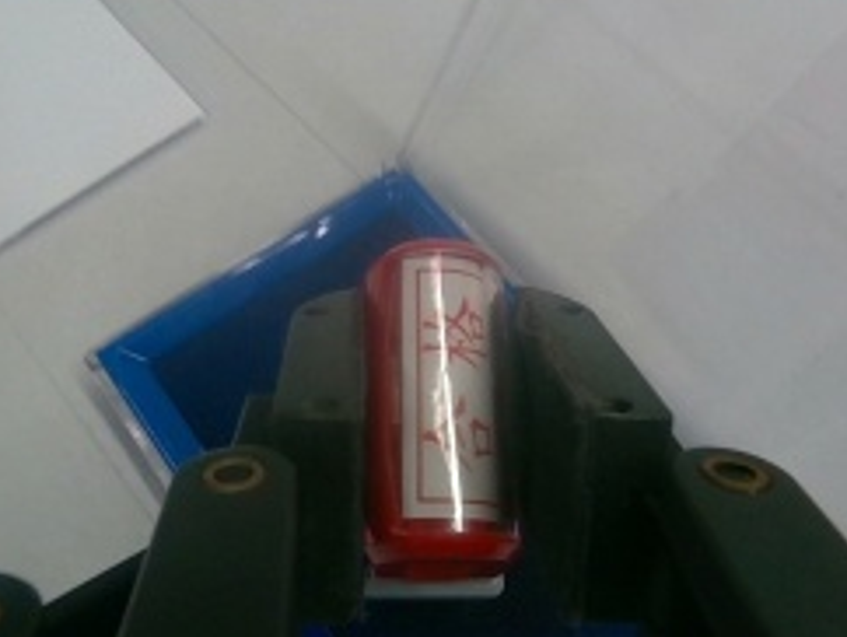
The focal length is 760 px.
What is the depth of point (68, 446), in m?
0.167
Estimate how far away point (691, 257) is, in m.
0.193
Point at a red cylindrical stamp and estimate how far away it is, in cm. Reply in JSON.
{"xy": [439, 526], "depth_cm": 8.5}
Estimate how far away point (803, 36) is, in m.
0.227
